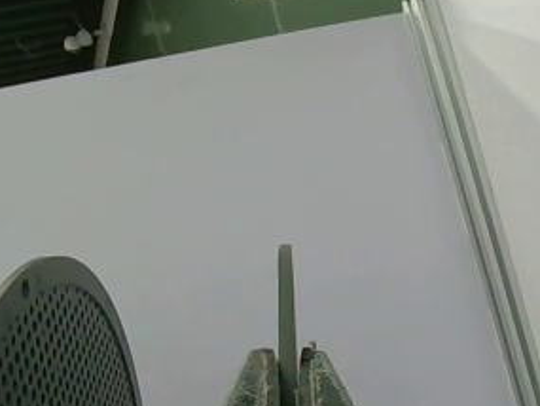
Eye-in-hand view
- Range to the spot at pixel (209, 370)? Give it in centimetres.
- 80.3 centimetres
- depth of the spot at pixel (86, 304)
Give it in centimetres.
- 20.9 centimetres
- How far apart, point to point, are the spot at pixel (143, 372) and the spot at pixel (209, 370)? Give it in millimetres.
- 72 millimetres
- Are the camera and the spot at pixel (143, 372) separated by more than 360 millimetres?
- yes
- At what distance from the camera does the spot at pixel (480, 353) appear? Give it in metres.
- 0.886 metres
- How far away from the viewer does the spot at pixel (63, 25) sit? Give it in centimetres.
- 333.3 centimetres
